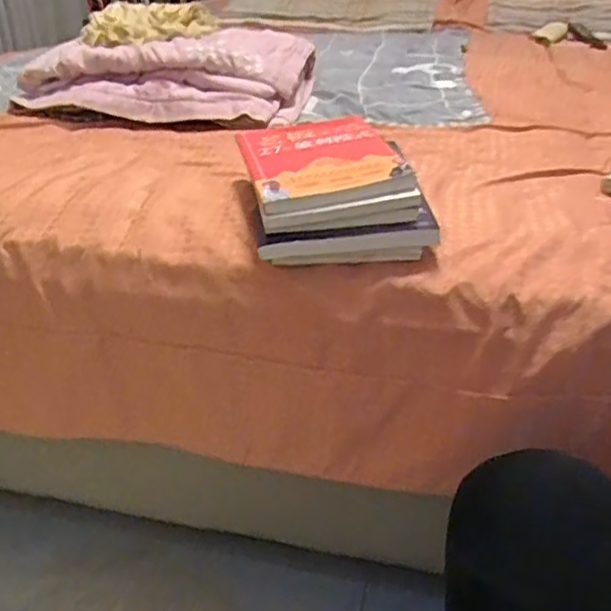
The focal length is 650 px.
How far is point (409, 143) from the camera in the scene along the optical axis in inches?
36.12

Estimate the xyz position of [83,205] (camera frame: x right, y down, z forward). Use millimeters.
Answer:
(-248, -112, 734)

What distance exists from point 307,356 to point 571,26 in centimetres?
180.0

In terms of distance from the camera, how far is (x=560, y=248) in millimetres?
620

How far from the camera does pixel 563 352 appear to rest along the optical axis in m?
0.58

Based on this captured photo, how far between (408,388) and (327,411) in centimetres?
9.0

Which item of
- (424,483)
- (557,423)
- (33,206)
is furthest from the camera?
(33,206)

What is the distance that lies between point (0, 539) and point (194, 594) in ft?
1.04

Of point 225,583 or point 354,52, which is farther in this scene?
point 354,52

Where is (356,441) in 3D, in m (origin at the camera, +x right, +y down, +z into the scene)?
(0.053, 0.141, 0.671)

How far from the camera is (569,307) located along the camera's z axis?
57.3 centimetres

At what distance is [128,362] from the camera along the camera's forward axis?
0.71 metres

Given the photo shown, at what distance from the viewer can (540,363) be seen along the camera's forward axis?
58.6cm

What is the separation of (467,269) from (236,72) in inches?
24.06

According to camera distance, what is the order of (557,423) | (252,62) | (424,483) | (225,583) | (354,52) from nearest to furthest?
(557,423)
(424,483)
(225,583)
(252,62)
(354,52)

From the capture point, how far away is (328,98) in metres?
1.19

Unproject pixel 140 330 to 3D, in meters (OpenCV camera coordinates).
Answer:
(-0.175, 0.026, 0.695)

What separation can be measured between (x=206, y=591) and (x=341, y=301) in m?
0.53

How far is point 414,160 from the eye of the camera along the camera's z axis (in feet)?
2.84

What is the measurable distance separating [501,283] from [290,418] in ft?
0.84

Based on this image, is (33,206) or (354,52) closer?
(33,206)

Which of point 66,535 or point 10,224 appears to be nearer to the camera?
point 10,224

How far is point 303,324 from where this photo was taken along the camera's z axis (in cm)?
63.5
